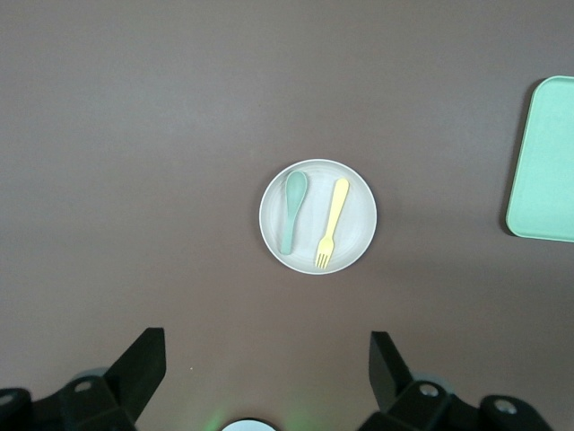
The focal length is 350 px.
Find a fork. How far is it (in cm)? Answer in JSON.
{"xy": [326, 247], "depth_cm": 61.5}
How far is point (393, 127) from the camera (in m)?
0.586
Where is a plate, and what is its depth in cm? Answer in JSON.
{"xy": [357, 220], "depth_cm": 61.1}
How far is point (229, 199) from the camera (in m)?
0.618
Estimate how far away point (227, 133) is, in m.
0.597
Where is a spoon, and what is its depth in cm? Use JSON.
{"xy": [296, 188], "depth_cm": 59.7}
